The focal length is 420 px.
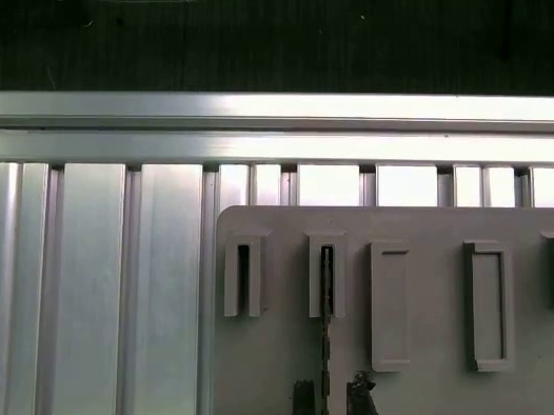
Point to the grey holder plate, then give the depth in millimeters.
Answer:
(553, 369), 190 millimeters

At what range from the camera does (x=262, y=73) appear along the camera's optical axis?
3.424 feet

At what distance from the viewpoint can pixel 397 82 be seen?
102.9cm

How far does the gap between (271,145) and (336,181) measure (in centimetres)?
3.8

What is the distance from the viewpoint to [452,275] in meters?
0.196

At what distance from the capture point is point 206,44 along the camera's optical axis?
105.6cm

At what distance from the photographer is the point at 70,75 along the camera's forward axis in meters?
1.073

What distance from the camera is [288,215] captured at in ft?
0.664

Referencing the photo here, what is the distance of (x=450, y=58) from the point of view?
1.030 metres

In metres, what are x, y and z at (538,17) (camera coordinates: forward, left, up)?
(1.037, -0.672, 0.489)

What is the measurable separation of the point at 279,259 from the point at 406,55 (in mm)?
982

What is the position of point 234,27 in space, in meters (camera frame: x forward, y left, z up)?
(1.056, 0.106, 0.449)

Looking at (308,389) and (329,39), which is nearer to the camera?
(308,389)

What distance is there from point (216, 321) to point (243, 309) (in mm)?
15

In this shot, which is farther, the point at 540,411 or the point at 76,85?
the point at 76,85

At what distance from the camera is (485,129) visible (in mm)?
210

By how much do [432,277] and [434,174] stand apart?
5.2 cm

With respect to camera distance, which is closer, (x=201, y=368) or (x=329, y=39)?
(x=201, y=368)
